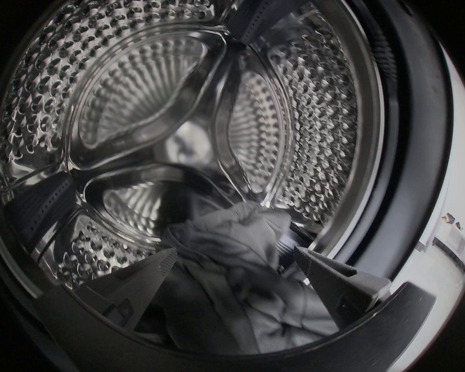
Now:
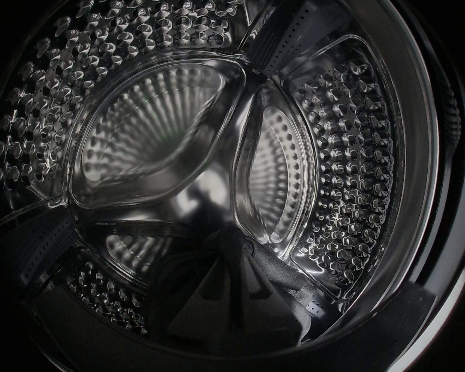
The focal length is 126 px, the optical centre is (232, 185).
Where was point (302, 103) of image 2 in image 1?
[278, 68]
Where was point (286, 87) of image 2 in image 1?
[264, 54]
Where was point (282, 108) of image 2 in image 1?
[260, 72]
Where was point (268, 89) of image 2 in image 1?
[245, 56]
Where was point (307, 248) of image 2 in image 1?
[285, 195]
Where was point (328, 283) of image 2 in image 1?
[304, 226]
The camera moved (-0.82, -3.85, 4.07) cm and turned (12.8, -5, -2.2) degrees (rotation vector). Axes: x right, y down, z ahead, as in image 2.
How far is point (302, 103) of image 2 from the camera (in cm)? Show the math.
Same point in image 1: (278, 68)
Lens distortion: too large to triangulate
Depth by eye ~ 18.7 cm
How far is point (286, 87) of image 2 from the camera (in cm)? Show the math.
Same point in image 1: (264, 54)
Lens distortion: too large to triangulate
Depth by eye ~ 18.9 cm
